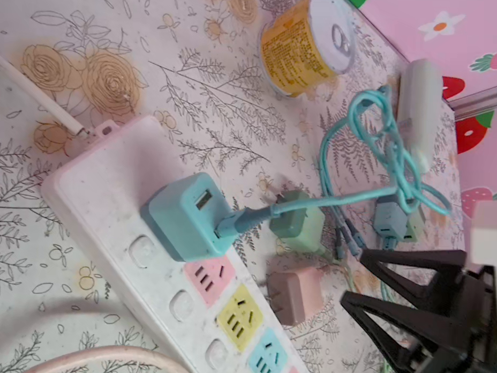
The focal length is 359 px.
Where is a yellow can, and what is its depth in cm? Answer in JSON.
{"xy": [306, 48], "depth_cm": 31.6}
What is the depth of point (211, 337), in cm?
24.0
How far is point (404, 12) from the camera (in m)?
0.557
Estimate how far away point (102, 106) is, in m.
0.238
